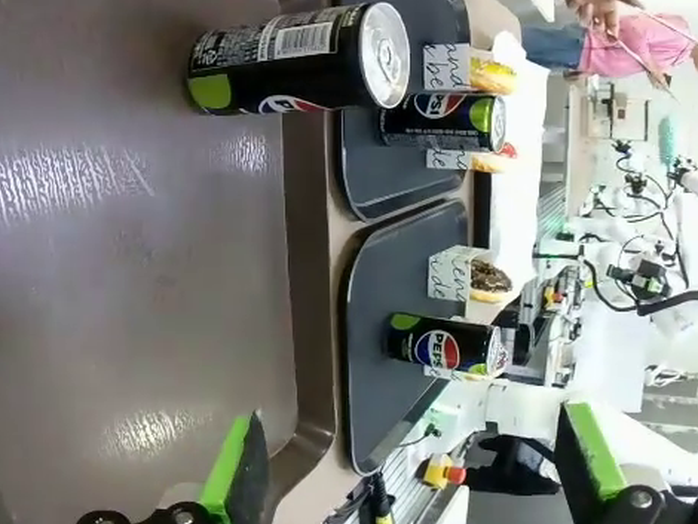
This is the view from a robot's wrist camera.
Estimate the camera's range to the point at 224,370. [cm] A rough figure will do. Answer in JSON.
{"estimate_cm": 35}
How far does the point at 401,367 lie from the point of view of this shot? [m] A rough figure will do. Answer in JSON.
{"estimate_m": 0.61}
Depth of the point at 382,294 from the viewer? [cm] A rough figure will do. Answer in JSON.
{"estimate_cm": 55}
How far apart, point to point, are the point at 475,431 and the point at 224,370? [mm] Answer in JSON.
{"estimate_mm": 857}
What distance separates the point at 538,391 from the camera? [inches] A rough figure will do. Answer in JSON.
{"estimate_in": 40}
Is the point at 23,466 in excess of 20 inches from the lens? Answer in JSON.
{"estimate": false}
